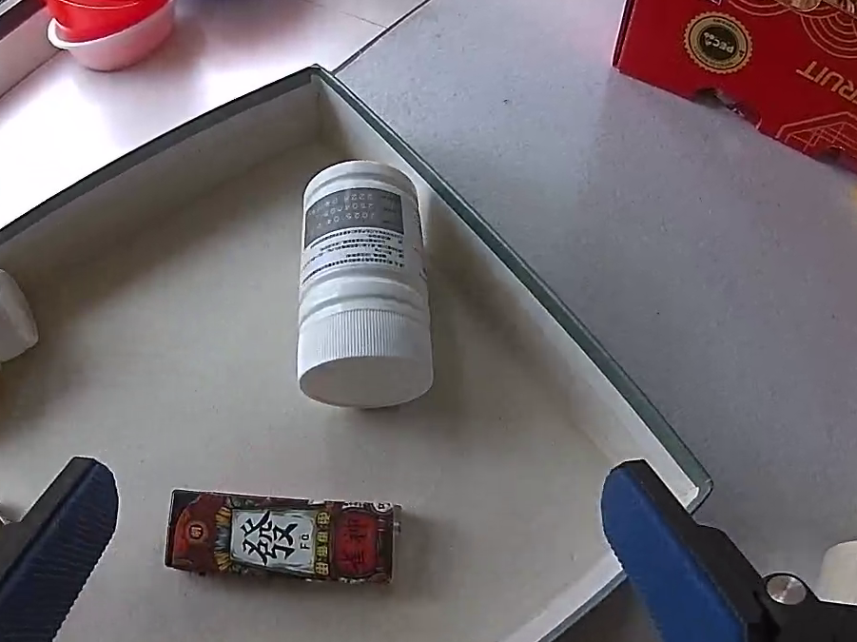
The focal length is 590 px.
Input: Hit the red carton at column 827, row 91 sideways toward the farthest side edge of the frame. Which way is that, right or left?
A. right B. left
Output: B
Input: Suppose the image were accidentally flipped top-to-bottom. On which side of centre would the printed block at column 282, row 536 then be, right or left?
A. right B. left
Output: B
